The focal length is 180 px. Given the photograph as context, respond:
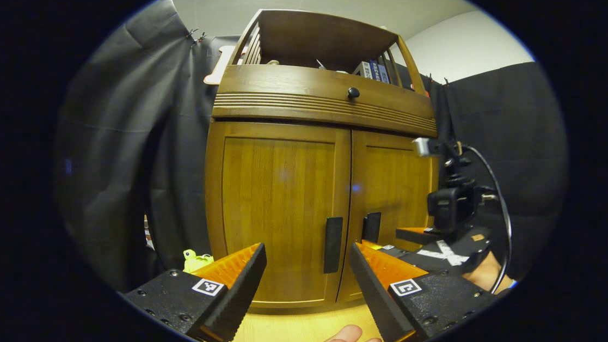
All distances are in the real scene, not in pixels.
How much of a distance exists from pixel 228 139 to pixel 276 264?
0.28m

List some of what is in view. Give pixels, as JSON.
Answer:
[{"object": "light wood worktop", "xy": [299, 332]}]

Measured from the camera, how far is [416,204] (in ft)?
1.18

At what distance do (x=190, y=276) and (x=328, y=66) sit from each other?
3.373 feet

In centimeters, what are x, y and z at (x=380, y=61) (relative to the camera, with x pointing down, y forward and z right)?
(-67.3, 69.8, 41.0)

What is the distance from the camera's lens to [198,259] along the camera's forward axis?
1.062 ft

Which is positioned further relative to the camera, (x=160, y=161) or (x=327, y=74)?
(x=160, y=161)

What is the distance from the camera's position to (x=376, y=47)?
22.57 inches

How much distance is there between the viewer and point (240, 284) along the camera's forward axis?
0.08 m

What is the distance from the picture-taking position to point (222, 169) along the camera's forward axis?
277 mm

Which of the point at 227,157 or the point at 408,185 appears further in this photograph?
the point at 408,185

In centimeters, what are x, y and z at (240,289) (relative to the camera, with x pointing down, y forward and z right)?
(8.0, 7.4, -3.8)

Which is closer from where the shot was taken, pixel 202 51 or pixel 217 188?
pixel 217 188

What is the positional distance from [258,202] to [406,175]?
0.33m

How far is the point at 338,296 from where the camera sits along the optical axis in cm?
31.2

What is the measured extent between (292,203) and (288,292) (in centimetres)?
23.8

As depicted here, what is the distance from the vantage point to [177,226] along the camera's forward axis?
50.9cm

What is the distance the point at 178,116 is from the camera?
0.54 m
